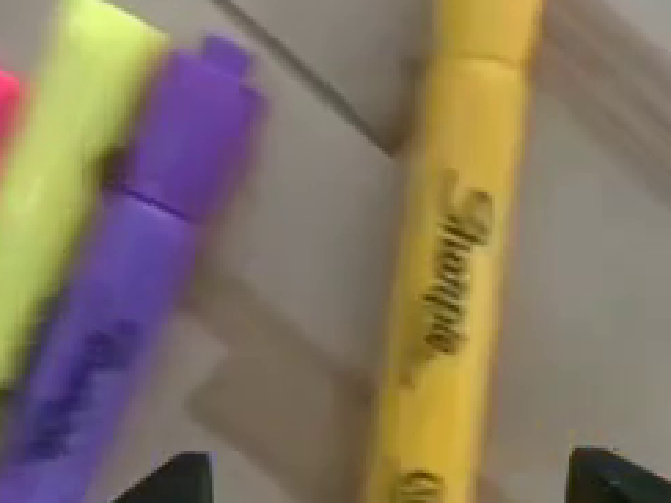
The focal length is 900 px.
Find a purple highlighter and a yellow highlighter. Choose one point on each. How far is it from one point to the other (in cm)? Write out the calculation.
Purple highlighter: pixel (202, 105), depth ≈ 14.1 cm
Yellow highlighter: pixel (422, 471), depth ≈ 14.3 cm
Difference across the image ≈ 6.8 cm
Depth difference = 14.3 - 14.1 = 0.2 cm
Straight-line distance = sqrt(difference across the image^2 + depth difference^2) = sqrt(6.8^2 + 0.2^2) = 6.8 cm
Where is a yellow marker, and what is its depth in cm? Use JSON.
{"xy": [103, 48], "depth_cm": 14.0}
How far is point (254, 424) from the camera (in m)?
0.162
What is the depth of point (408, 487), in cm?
14.4
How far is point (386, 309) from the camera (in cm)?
15.8
